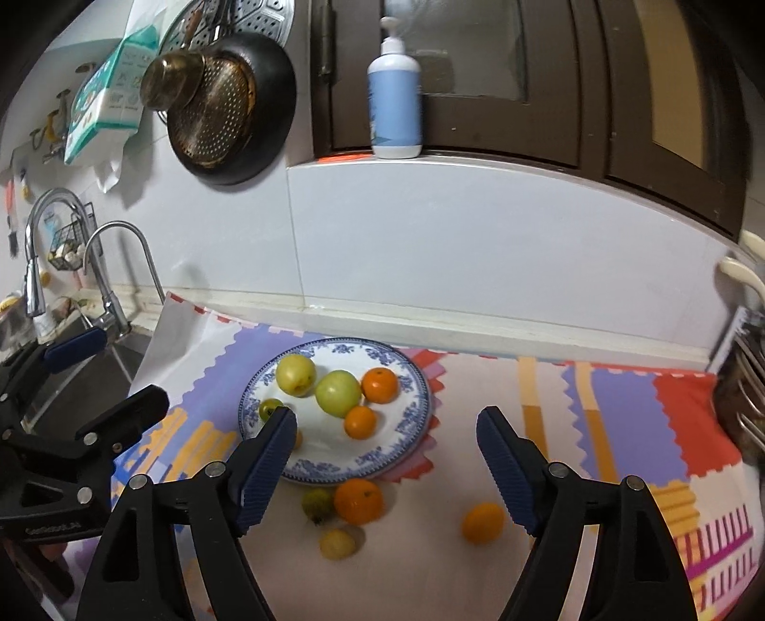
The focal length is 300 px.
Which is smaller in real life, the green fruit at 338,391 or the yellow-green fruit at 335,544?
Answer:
the yellow-green fruit
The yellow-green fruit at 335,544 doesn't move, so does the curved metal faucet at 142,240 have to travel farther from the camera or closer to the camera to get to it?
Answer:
closer
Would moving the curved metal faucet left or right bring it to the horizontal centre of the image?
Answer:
right
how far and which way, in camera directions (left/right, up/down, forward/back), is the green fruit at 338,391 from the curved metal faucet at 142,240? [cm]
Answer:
31 cm to the right; 19 cm down; 2 cm back
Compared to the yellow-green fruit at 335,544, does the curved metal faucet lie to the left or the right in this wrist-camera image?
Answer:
left
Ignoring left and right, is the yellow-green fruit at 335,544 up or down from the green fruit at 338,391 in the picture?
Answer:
down
